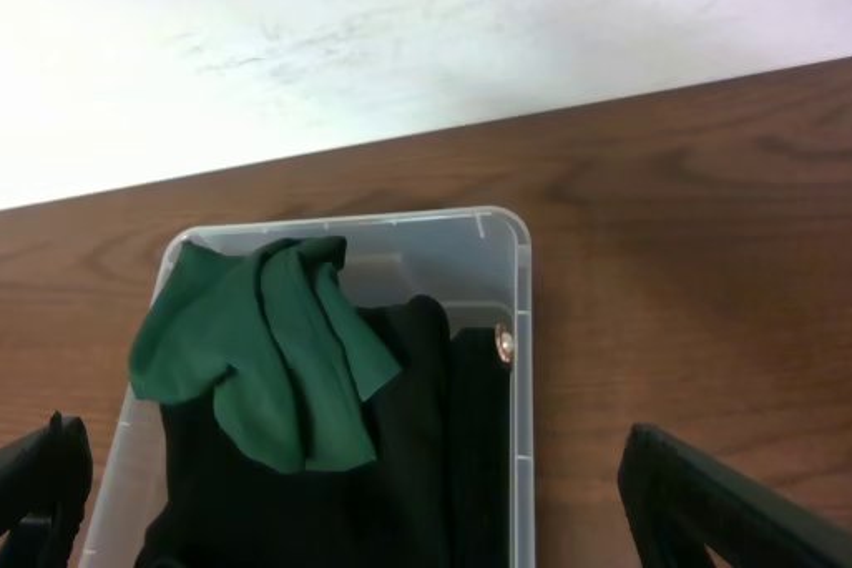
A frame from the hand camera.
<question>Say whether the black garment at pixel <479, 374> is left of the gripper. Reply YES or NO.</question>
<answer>NO</answer>
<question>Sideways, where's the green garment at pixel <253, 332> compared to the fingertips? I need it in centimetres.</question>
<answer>left 6.3</answer>
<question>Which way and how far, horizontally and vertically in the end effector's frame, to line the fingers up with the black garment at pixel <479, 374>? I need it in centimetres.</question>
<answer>right 7.4; down 12.4</answer>
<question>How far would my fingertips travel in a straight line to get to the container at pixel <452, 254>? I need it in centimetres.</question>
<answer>31.2</answer>
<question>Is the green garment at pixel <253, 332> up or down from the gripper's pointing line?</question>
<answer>down</answer>
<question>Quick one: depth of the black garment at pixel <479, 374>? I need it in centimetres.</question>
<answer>32.6</answer>
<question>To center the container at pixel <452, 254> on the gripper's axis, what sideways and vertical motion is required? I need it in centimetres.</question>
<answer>right 7.0; down 8.5</answer>
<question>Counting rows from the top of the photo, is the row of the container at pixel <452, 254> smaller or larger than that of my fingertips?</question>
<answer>smaller</answer>
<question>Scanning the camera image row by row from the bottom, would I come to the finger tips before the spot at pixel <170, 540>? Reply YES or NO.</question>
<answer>NO</answer>
